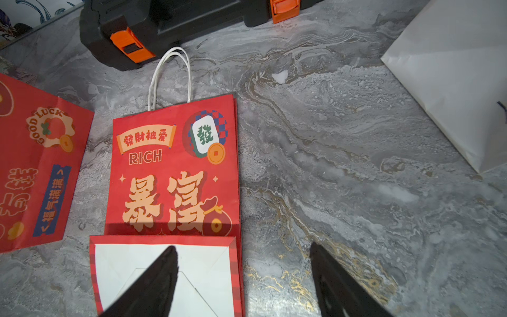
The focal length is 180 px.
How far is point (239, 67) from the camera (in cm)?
26.1
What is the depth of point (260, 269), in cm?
20.1
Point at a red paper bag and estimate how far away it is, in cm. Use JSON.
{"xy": [46, 126], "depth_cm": 26.6}
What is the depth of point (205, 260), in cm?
20.1
